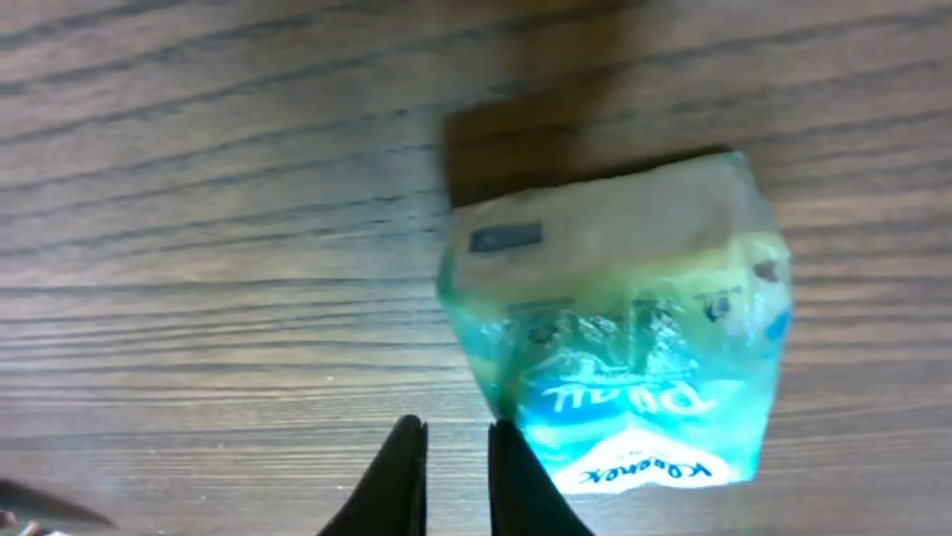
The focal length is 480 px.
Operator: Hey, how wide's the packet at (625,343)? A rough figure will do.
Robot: approximately 5 cm
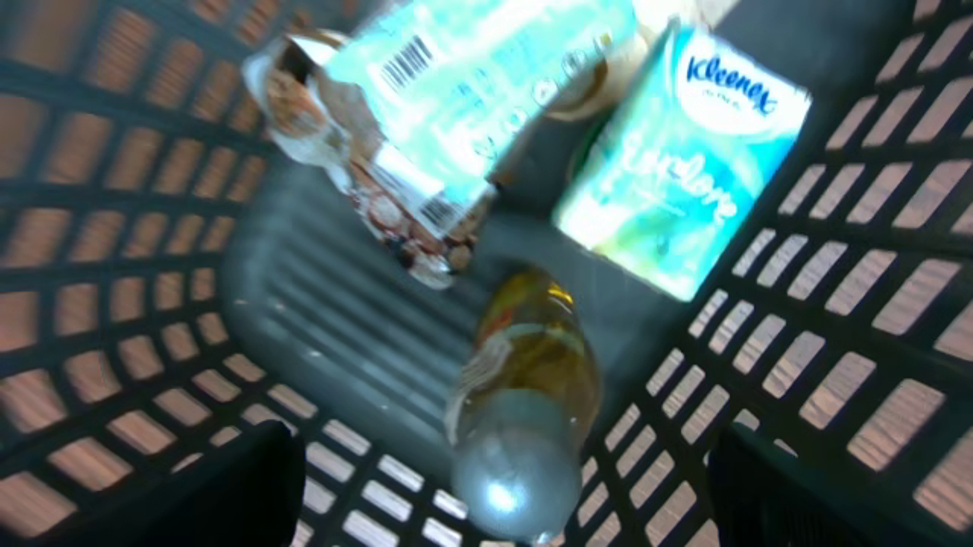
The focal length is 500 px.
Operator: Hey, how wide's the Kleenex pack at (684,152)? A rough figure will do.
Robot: approximately 5 cm
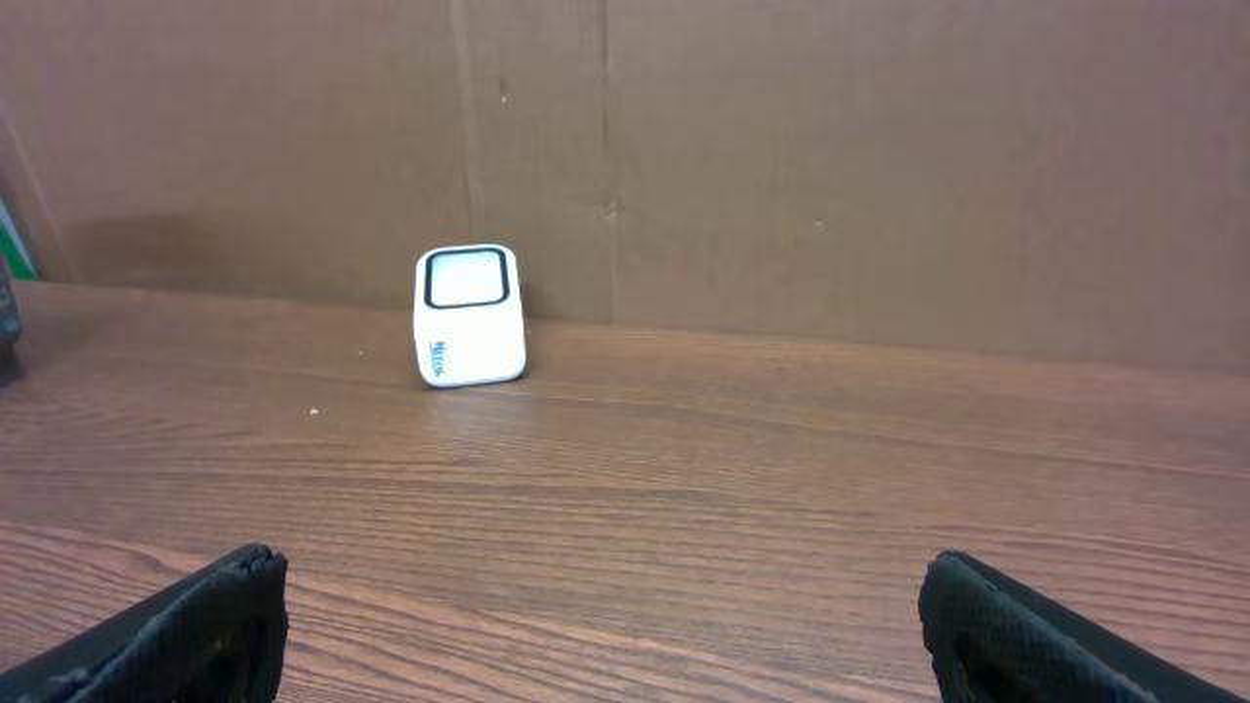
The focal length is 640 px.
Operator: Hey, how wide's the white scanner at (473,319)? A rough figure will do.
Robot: approximately 9 cm
